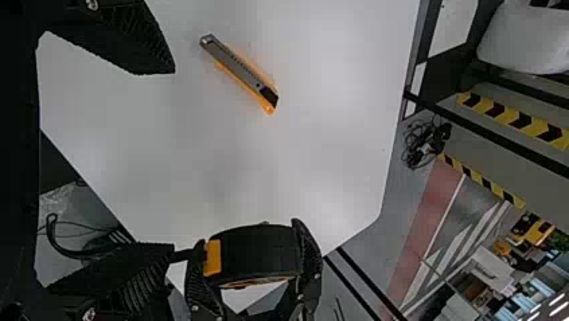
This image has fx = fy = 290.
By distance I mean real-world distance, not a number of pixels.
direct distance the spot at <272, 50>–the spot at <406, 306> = 7.4 m
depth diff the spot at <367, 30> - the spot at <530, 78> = -1.8 m
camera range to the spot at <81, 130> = 0.3 m
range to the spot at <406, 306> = 6.4 m
